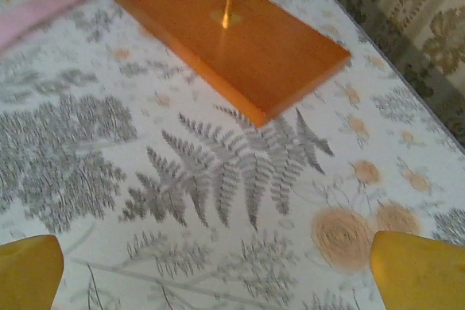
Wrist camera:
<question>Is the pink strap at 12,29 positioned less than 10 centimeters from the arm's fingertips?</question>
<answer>No</answer>
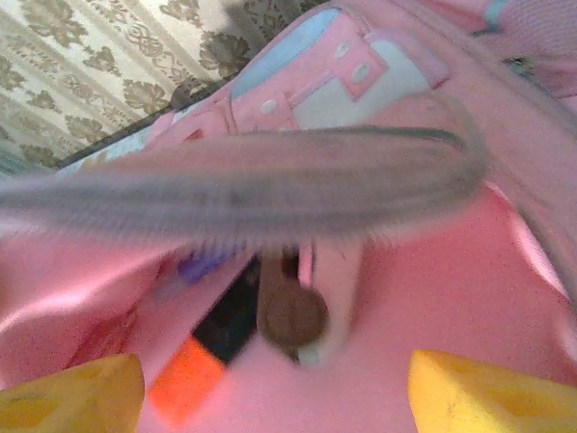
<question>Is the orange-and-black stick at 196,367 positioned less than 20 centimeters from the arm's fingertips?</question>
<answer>Yes</answer>
